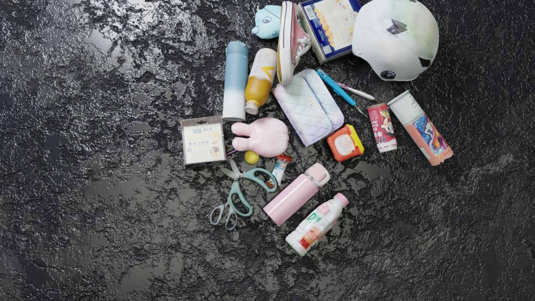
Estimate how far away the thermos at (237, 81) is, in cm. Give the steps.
Opposite edges: (238, 41), (233, 121)
Actual size across the line of sight: about 22.2 cm
Size in pixels = sqrt((238 - 233)^2 + (121 - 41)^2) = 80 px
Focal length: about 430 px
Depth = focal length * actual size / size in pixels = 430 * 22.2 / 80 = 119.3 cm
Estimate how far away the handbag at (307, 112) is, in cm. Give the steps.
Opposite edges: (293, 76), (329, 135)
Actual size across the line of sight: about 19.1 cm
Size in pixels = sqrt((329 - 293)^2 + (135 - 76)^2) = 69 px
Depth = focal length * actual size / size in pixels = 430 * 19.1 / 69 = 119.0 cm
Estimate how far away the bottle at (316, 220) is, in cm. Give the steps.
Opposite edges: (344, 196), (292, 248)
Actual size across the line of sight: about 19.9 cm
Size in pixels = sqrt((344 - 292)^2 + (248 - 196)^2) = 74 px
Depth = focal length * actual size / size in pixels = 430 * 19.9 / 74 = 115.6 cm
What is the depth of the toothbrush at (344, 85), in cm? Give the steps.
Opposite edges: (317, 70), (374, 100)
Actual size across the line of sight: about 18.5 cm
Size in pixels = sqrt((374 - 317)^2 + (100 - 70)^2) = 64 px
Depth = focal length * actual size / size in pixels = 430 * 18.5 / 64 = 124.3 cm
